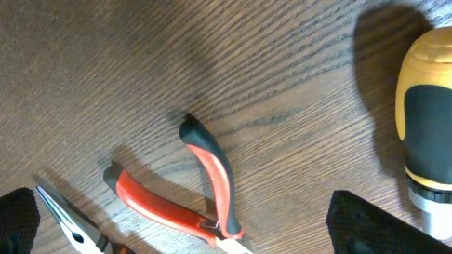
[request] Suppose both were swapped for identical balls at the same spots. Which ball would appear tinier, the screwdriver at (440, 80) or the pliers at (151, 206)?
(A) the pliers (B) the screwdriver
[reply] (A) the pliers
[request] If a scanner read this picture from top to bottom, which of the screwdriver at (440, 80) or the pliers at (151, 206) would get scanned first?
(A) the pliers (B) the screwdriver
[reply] (B) the screwdriver
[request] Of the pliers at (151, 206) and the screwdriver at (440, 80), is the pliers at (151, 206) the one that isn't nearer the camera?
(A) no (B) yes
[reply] (B) yes
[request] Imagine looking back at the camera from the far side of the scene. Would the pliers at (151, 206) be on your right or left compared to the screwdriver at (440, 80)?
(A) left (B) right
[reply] (B) right
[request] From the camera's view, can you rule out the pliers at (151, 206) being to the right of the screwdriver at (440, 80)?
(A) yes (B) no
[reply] (A) yes
